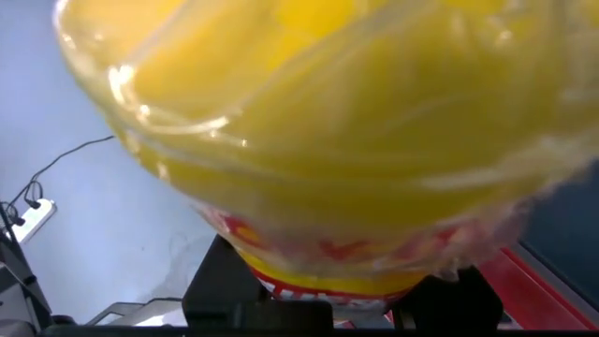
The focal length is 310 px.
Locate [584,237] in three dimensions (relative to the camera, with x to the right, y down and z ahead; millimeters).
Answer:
(195, 44, 211)

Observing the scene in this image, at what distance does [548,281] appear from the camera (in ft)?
0.659

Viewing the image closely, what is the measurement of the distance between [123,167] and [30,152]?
1.520ft

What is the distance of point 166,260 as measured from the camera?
116.5 centimetres

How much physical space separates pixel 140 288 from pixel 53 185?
2.163ft

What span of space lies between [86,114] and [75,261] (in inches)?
27.65

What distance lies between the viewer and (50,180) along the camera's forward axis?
1.372m

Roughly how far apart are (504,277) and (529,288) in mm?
15

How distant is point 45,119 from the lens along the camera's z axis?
1.494 m

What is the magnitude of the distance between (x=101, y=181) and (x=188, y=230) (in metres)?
0.493

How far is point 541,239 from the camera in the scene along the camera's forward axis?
0.694 ft

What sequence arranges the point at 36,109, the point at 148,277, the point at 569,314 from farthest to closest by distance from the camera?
1. the point at 36,109
2. the point at 148,277
3. the point at 569,314

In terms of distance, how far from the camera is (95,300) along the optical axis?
3.741ft

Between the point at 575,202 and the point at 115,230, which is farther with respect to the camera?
the point at 115,230

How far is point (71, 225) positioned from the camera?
127.1 centimetres

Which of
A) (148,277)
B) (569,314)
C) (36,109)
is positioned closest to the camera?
(569,314)

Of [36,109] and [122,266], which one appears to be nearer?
[122,266]

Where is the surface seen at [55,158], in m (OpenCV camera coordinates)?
(-1.100, -0.063, 1.395)

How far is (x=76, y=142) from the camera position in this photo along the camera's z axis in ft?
4.627

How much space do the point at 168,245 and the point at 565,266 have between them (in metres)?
1.214

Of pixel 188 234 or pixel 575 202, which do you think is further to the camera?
pixel 188 234

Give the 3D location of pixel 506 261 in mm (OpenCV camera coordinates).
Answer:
(145, 62, 215)

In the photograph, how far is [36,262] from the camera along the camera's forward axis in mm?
1226
